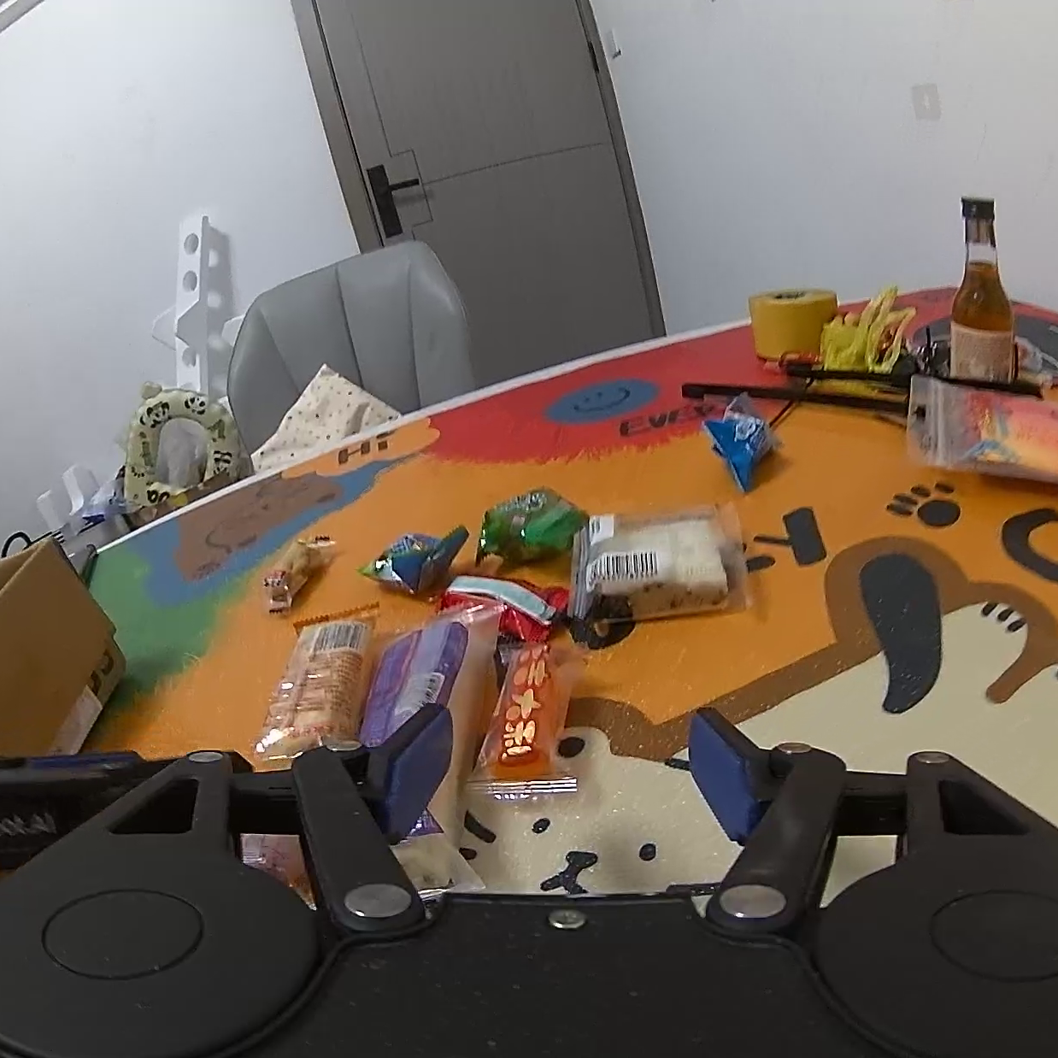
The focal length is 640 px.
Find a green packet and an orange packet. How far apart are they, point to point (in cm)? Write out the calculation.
Green packet: at (528, 521), depth ≈ 30.7 cm
Orange packet: at (528, 719), depth ≈ 21.5 cm
Gap across the image ≈ 7.4 cm
Depth gap = 30.7 − 21.5 = 9.2 cm
Total distance = √(gap across the image² + depth gap²) = √(7.4² + 9.2²) = 11.8 cm
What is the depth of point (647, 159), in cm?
160.0
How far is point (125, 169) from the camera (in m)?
1.341
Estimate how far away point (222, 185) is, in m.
1.482
